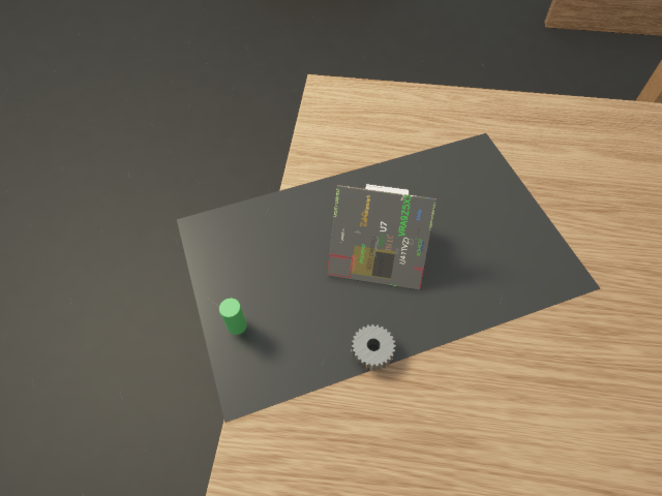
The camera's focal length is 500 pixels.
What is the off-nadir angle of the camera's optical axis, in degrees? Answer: 33°
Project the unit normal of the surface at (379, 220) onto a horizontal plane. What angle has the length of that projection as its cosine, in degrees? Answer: 39°
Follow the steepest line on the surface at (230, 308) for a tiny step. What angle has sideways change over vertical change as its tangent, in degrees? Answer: 90°
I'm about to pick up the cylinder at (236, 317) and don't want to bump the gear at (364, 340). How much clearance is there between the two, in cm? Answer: 13.7 centimetres
